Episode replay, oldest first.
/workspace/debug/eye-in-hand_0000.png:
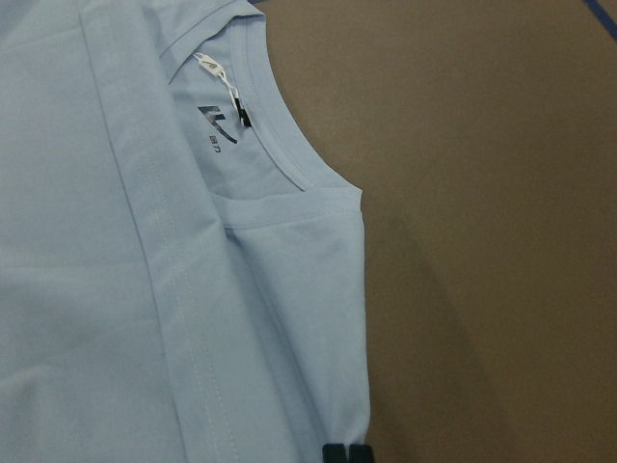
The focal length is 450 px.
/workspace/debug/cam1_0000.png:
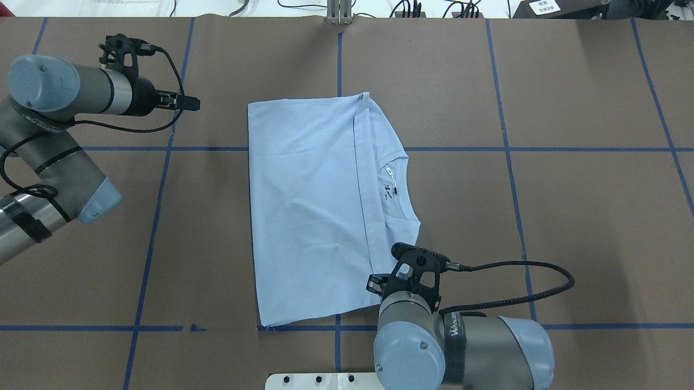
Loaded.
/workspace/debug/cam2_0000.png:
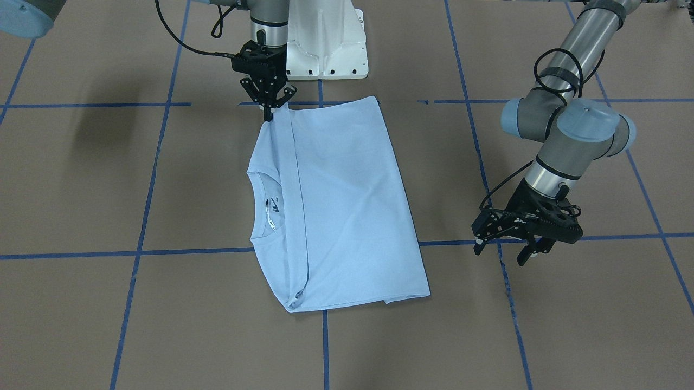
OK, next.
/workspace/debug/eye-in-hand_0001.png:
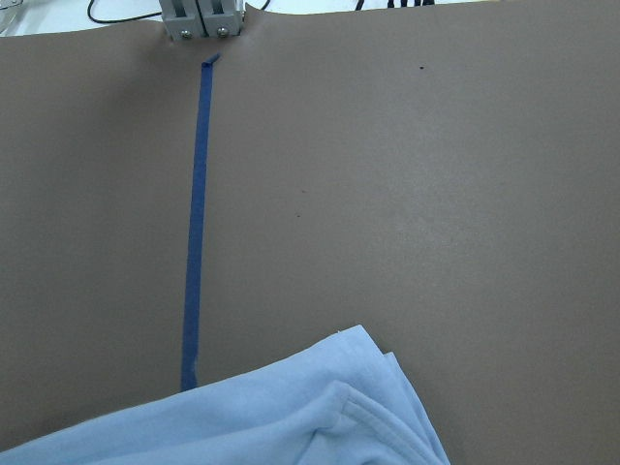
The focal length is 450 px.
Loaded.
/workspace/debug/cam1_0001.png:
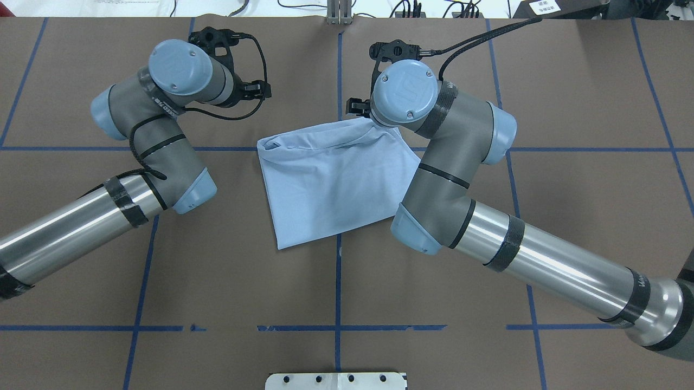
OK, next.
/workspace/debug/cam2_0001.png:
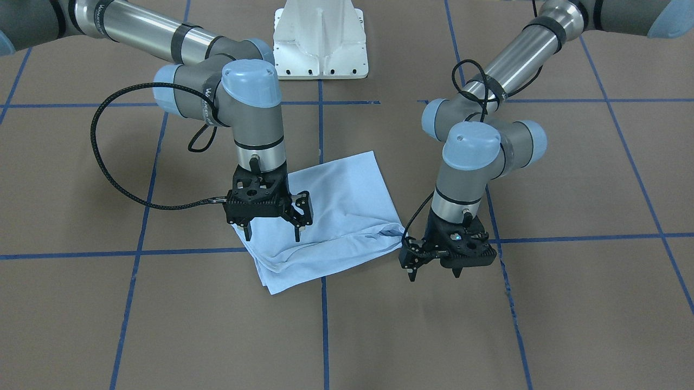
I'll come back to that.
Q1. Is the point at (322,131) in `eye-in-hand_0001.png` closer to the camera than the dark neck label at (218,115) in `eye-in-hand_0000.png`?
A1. no

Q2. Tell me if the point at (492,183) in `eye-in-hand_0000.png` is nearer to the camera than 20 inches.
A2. yes

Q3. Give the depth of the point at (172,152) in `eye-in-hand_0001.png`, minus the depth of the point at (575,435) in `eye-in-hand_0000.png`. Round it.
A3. 6 inches

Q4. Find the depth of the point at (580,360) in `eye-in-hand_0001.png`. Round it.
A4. 11 inches

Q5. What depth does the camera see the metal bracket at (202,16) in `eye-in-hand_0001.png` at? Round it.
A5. 15 inches

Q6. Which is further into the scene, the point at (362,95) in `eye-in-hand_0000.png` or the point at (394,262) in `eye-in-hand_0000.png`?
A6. the point at (362,95) in `eye-in-hand_0000.png`

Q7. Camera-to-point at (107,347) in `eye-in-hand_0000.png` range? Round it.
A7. 9 inches

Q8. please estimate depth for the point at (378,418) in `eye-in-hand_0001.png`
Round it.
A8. 10 inches

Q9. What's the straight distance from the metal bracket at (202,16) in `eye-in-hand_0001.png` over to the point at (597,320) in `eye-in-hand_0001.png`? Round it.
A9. 15 inches

